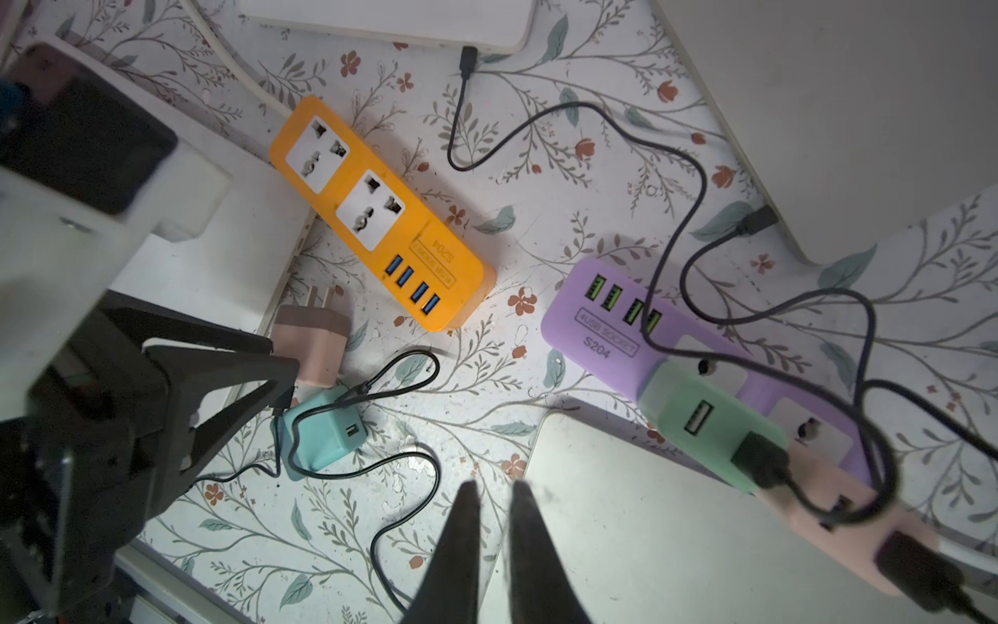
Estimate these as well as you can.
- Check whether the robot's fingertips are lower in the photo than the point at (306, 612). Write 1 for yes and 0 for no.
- 0.
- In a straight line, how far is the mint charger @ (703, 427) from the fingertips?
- The gap is 8.3 centimetres.
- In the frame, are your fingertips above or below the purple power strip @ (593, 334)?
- In the frame, the fingertips are below the purple power strip @ (593, 334).
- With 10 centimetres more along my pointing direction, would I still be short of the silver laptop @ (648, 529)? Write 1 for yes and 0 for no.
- 0
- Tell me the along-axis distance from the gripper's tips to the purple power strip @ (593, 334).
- 9.3 centimetres from the fingertips.
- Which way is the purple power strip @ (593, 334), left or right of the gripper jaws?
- Right for the purple power strip @ (593, 334).
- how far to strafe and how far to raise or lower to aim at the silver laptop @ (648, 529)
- 8.4 centimetres to the right and 10.1 centimetres down, roughly.
